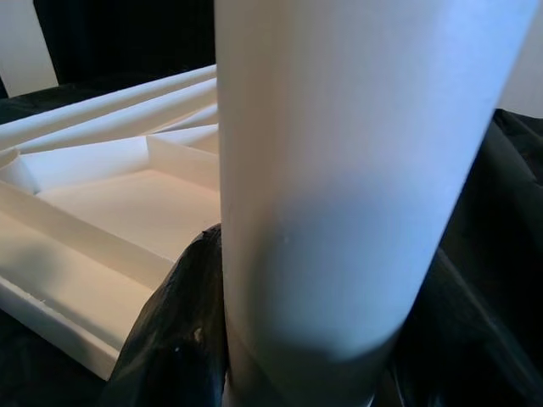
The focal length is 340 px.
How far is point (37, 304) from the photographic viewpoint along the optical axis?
0.471ft

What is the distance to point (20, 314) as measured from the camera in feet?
0.50

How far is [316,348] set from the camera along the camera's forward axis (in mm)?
57

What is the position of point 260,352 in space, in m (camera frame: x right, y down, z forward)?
(-0.002, 0.027, 0.060)

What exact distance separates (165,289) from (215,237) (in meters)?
0.02

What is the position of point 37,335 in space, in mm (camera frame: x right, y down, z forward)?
(-103, 60, 151)

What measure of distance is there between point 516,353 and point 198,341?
51 mm

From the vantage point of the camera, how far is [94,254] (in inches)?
7.02

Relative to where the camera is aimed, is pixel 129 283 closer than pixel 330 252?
No

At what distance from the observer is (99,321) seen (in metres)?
0.15

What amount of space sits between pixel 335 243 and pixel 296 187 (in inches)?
0.40

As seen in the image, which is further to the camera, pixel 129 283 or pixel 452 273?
pixel 129 283

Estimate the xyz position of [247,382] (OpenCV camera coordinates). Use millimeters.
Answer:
(-4, 35, 66)

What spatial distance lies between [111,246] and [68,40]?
906 millimetres

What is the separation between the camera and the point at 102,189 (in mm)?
236

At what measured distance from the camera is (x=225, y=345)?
0.216 feet

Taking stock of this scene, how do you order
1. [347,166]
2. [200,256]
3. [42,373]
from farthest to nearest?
[42,373]
[200,256]
[347,166]

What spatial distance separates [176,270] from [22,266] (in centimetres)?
14.9

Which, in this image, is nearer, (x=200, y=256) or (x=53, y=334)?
(x=200, y=256)

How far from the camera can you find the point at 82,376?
137mm

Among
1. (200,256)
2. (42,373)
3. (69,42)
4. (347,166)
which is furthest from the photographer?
(69,42)

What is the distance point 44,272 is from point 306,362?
16.2 cm

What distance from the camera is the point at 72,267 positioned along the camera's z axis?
0.17 meters
